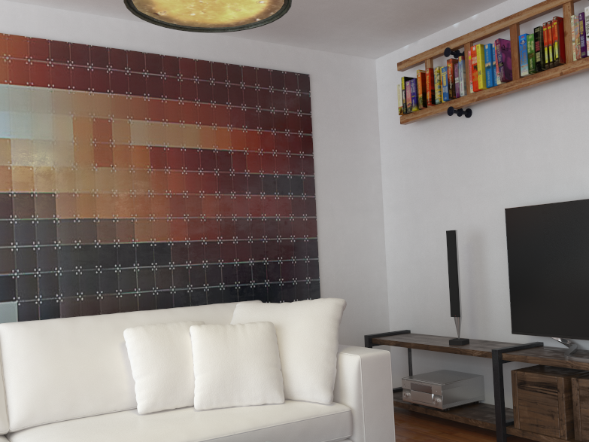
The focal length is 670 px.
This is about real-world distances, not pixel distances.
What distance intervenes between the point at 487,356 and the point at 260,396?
141 cm

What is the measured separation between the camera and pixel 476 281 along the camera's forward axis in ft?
13.6

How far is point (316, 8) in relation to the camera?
3.95 m

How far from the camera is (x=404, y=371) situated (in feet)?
15.5

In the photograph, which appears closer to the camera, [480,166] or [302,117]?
[480,166]

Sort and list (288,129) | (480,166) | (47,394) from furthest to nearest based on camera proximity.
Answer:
1. (288,129)
2. (480,166)
3. (47,394)

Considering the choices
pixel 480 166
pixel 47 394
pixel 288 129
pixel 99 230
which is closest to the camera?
pixel 47 394

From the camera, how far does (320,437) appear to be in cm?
282

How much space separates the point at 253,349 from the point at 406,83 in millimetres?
2275

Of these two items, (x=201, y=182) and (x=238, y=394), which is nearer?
(x=238, y=394)

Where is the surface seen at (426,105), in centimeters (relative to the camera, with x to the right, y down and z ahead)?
(85, -75, 431)

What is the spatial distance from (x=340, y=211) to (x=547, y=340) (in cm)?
169

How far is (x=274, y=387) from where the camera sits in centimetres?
290

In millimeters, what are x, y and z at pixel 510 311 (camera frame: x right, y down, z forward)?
(1205, 504, 3661)

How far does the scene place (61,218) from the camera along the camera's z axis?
3730 millimetres

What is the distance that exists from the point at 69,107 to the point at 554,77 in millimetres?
2639

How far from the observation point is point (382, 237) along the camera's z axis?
4.90 metres

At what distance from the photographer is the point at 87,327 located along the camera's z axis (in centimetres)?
305

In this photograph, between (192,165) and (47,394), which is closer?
(47,394)

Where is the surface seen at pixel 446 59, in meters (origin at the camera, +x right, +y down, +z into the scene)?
(0.99, -1.06, 4.35)

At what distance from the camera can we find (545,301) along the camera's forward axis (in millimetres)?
3460

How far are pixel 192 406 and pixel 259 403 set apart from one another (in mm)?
305

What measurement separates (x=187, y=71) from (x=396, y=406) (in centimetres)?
261
